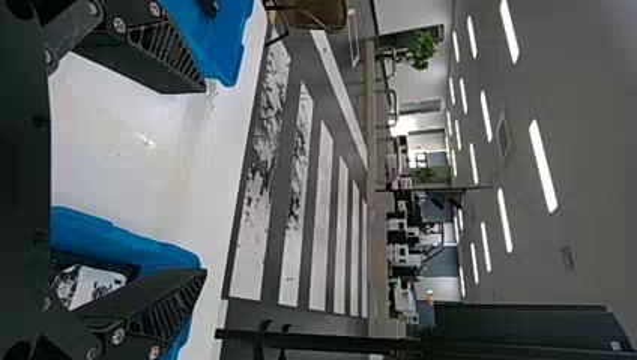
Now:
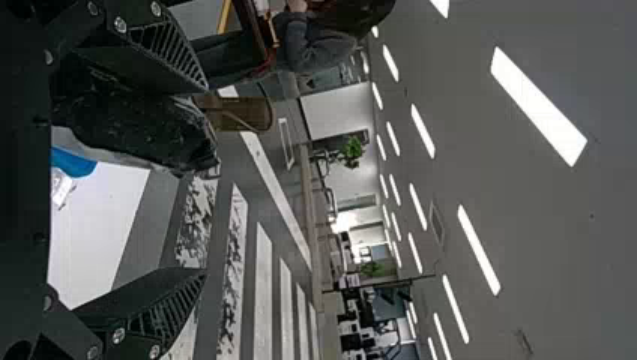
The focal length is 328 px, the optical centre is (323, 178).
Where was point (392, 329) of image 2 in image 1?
[438, 231]
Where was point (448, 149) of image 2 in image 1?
[532, 55]
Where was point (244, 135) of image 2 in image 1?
[313, 32]
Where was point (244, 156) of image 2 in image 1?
[311, 53]
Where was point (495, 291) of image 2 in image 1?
[550, 209]
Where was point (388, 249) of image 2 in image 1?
[445, 157]
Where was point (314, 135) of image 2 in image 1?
[382, 29]
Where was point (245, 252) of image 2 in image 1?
[310, 147]
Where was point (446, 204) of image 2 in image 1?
[518, 117]
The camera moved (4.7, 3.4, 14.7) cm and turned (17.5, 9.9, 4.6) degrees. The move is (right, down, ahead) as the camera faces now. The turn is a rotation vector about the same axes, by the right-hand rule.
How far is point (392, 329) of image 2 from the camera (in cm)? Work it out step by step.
Same point in image 1: (438, 231)
Lens distortion: small
With the camera's turn undone = (438, 231) rotated by (-17.5, -9.9, -4.6) degrees = (393, 329)
Shift in x = 393 - 392 = 1 px, too small to triangulate
Depth by eye ~ 1107.3 cm
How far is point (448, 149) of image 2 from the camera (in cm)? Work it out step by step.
Same point in image 1: (532, 55)
Lens distortion: small
With the camera's turn undone = (532, 55) rotated by (-17.5, -9.9, -4.6) degrees = (444, 154)
Shift in y = 154 - 149 = 5 px, too small to triangulate
Depth by eye ~ 498.7 cm
